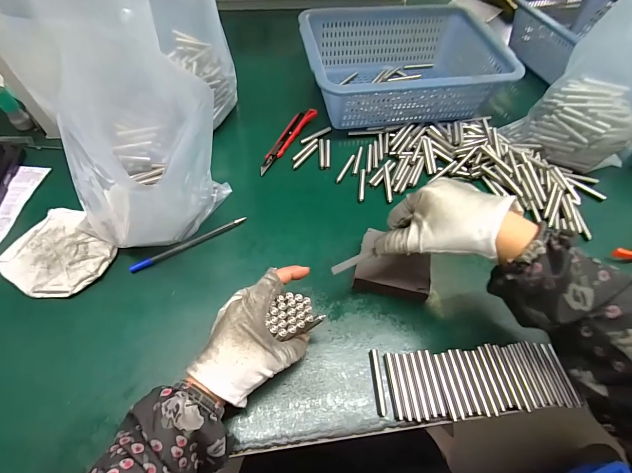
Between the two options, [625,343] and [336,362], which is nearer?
[625,343]

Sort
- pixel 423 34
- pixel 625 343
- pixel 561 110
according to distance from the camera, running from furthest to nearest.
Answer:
pixel 423 34
pixel 561 110
pixel 625 343

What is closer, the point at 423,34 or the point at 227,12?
the point at 423,34

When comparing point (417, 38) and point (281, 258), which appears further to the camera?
point (417, 38)

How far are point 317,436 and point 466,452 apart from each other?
79.8 centimetres

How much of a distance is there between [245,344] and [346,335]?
0.114 metres

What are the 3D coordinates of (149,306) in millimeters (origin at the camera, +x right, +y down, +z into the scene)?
(-180, 75, 353)

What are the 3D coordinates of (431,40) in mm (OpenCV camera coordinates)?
(216, -368, 623)

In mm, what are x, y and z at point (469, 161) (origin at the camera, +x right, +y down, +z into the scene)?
(224, -110, 487)

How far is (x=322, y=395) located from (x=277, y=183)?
27.6cm

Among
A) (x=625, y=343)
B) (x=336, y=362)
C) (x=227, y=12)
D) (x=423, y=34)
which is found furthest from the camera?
(x=227, y=12)

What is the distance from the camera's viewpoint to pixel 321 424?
0.976ft

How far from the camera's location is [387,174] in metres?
0.467

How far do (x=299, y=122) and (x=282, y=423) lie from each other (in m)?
0.414

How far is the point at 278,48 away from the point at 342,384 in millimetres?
844

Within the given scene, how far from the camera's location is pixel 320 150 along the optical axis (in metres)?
0.497

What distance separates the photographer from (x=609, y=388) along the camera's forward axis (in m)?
0.236

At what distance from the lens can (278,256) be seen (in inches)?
15.57

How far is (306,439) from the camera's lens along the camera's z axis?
0.955 ft

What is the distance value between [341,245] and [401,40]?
0.451m

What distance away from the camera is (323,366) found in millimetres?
326

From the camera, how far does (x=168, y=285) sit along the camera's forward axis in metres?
0.369

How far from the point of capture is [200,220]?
0.402 metres
